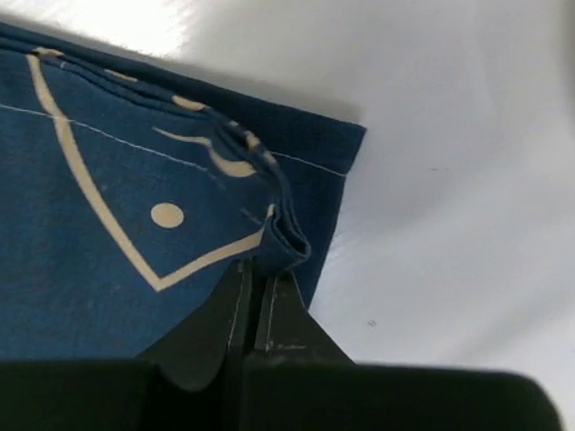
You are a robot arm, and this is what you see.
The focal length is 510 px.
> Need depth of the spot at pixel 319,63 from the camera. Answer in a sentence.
It's 169 millimetres away.
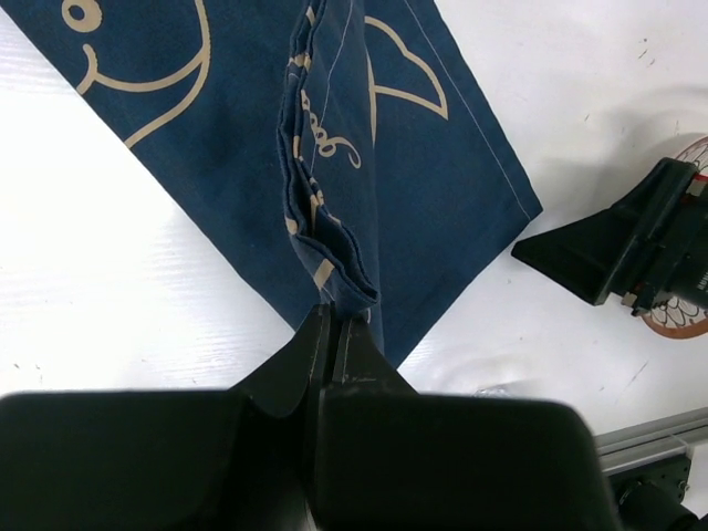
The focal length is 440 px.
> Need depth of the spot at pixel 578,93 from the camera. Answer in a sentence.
It's 373 millimetres away.
